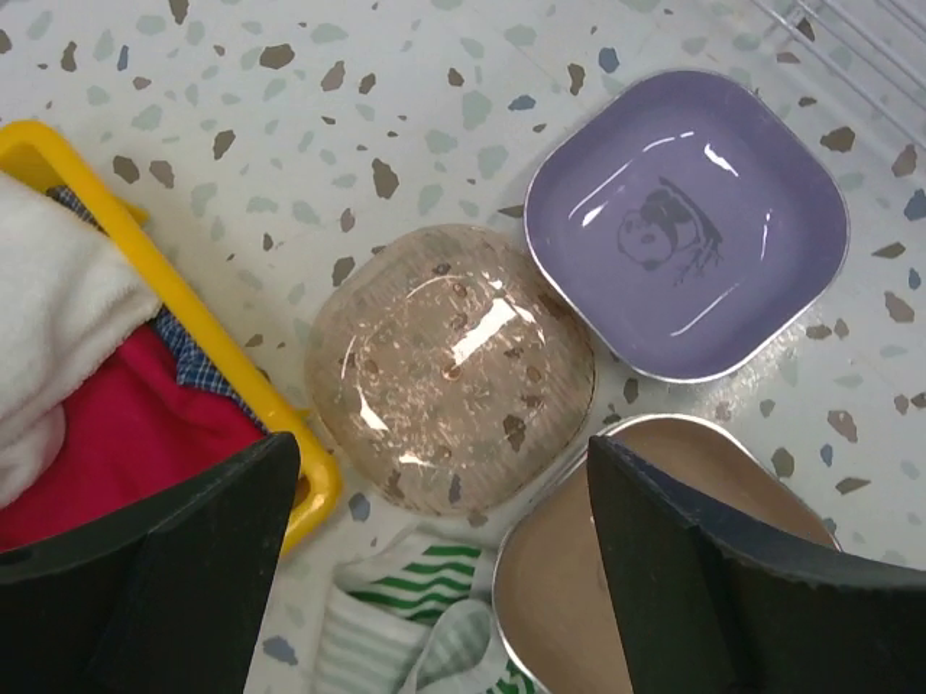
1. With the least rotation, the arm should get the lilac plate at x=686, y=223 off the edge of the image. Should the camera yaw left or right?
left
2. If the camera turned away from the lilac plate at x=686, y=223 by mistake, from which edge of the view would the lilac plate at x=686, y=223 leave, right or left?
right
